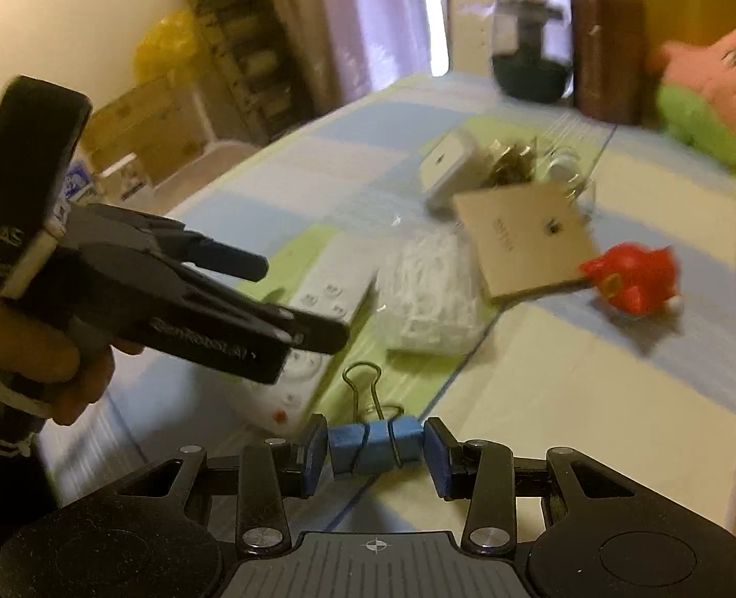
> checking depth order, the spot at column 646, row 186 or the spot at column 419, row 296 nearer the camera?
The spot at column 419, row 296
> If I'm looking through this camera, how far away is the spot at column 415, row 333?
Approximately 19.5 cm
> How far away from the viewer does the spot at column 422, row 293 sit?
Approximately 20.3 cm
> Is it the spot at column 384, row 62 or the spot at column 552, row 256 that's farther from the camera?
The spot at column 384, row 62
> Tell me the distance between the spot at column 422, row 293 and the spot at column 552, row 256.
Approximately 9.2 cm
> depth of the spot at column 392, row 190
Approximately 33.3 cm
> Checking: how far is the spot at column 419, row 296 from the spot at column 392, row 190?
Approximately 16.2 cm
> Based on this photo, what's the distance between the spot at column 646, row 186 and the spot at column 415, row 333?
Approximately 29.8 cm
